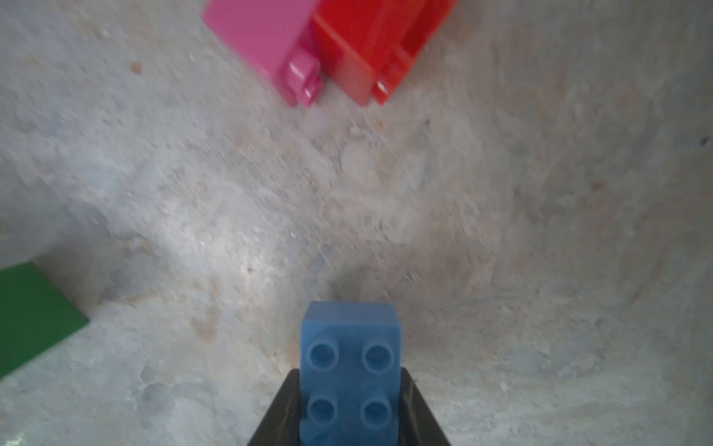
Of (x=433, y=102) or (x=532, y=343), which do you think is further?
(x=532, y=343)

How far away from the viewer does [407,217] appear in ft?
0.334

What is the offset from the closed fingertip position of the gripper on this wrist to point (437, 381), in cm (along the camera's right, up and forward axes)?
(4.3, -1.6, 2.7)

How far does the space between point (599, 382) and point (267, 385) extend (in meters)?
0.166

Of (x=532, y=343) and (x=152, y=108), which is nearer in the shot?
(x=152, y=108)

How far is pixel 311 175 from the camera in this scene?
0.316ft

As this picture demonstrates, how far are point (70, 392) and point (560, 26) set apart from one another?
0.804ft

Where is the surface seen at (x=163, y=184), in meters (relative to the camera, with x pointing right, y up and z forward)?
(-0.069, 0.018, 0.095)

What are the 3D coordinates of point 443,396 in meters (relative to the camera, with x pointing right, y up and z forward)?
(0.048, -0.075, 0.124)

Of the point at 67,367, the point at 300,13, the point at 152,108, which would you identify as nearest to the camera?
the point at 300,13

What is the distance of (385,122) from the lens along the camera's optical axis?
93mm

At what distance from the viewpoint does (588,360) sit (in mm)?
123

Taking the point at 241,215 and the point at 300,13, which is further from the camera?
the point at 241,215

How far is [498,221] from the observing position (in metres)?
0.104

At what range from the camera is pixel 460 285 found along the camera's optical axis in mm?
110

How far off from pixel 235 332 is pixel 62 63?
0.108m

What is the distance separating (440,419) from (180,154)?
0.163 metres

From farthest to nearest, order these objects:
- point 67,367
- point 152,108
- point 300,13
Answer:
point 67,367, point 152,108, point 300,13

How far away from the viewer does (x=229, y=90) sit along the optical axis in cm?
8.8

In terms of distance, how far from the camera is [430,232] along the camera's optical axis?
0.341 ft

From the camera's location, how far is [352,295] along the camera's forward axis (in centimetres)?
10.9

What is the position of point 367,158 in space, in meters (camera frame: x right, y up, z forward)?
(0.008, 0.027, 0.096)

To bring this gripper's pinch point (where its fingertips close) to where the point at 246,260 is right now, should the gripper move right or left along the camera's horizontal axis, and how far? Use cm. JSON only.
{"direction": "left", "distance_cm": 4.2}

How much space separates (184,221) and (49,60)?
0.063 metres

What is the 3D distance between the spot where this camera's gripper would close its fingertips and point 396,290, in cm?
3.8

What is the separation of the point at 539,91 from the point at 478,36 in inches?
1.17

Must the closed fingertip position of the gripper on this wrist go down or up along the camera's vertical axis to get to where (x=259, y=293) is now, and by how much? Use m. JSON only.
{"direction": "up", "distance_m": 0.027}
